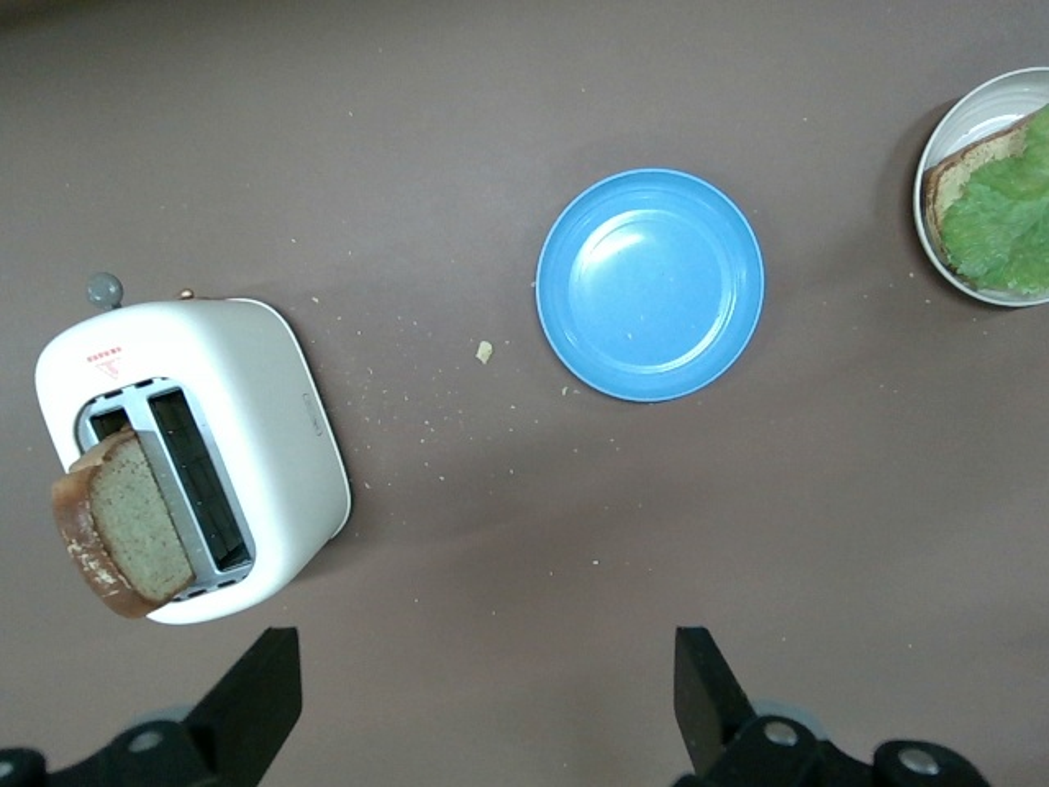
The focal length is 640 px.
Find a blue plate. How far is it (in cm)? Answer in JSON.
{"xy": [649, 279], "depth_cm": 56.2}
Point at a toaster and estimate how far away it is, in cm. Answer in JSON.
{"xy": [205, 376], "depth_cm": 41.5}
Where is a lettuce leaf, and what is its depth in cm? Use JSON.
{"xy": [995, 228], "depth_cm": 53.3}
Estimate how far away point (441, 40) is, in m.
0.540
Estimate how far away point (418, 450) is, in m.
0.588
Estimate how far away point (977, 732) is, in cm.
63.6
